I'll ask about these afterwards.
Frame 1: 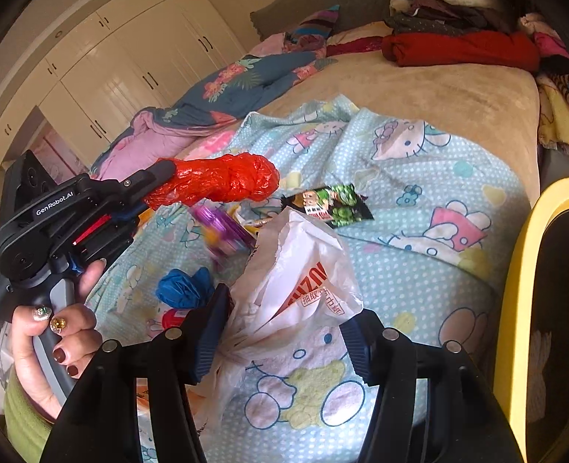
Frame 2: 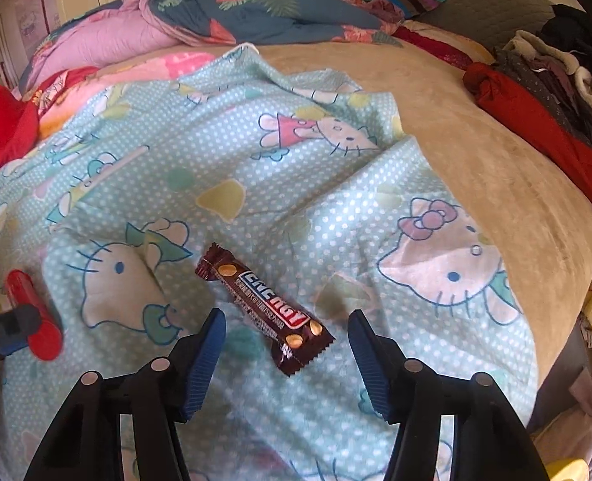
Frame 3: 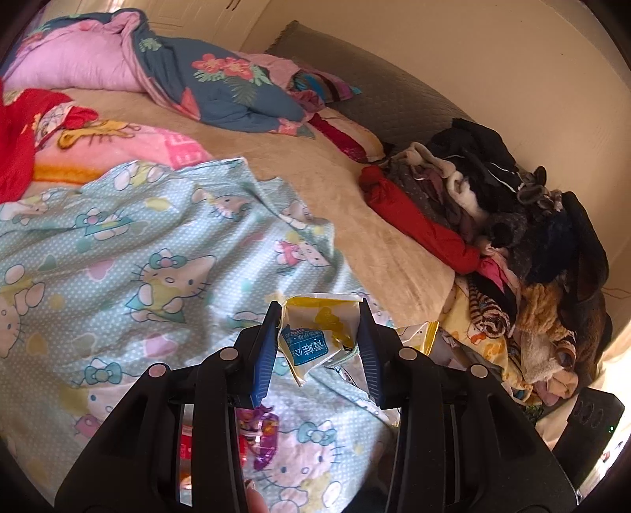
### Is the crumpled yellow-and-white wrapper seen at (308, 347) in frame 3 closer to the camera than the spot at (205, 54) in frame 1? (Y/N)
Y

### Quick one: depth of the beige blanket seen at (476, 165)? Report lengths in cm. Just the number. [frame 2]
24.1

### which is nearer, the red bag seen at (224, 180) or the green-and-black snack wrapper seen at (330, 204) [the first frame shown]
red bag

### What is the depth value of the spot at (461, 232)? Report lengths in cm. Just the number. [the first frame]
14.4

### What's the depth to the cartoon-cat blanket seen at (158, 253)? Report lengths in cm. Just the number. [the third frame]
25.4

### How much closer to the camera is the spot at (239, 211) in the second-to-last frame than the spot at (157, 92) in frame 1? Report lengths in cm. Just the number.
179.4

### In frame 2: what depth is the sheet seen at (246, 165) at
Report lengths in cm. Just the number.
18.6

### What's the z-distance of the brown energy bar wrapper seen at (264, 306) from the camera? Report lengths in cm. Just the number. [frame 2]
12.1

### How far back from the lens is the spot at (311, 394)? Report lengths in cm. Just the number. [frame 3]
24.9

